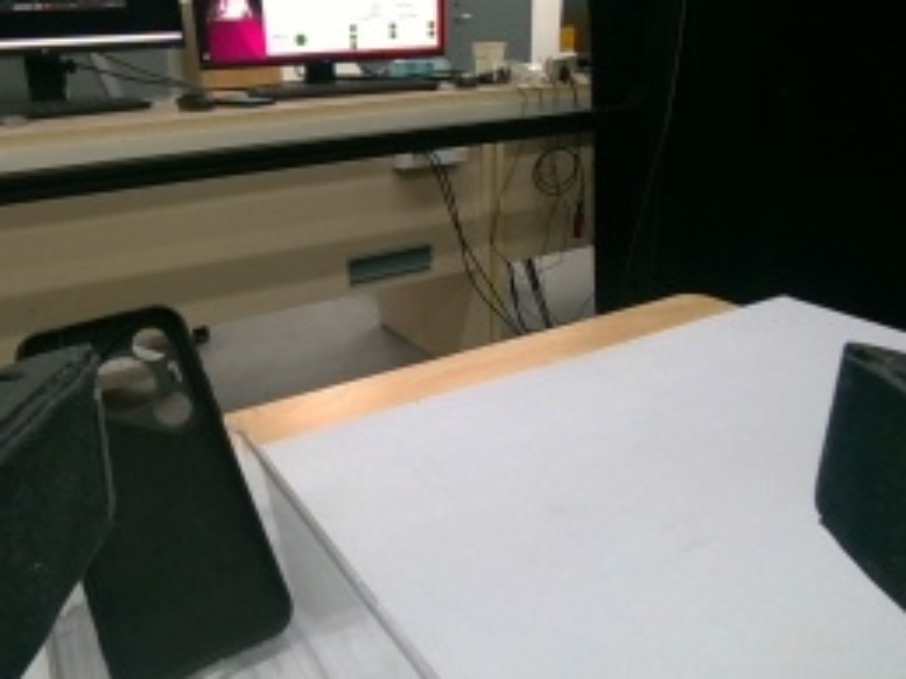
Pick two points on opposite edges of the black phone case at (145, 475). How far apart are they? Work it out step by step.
True size ≈ 16.3 cm
Endpoints: (95, 323), (208, 661)
Size in pixels = √((208 - 95)² + (661 - 323)²) = 356 px
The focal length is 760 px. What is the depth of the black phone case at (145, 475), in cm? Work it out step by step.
Depth = focal length · true size / size in pixels = 760 · 16.3 / 356 = 34.8 cm
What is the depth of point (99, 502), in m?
0.089
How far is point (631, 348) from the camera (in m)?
0.615
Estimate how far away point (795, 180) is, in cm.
130.1
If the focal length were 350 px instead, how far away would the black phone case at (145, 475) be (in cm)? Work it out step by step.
Depth = focal length · true size / size in pixels = 350 · 16.3 / 356 = 16.0 cm
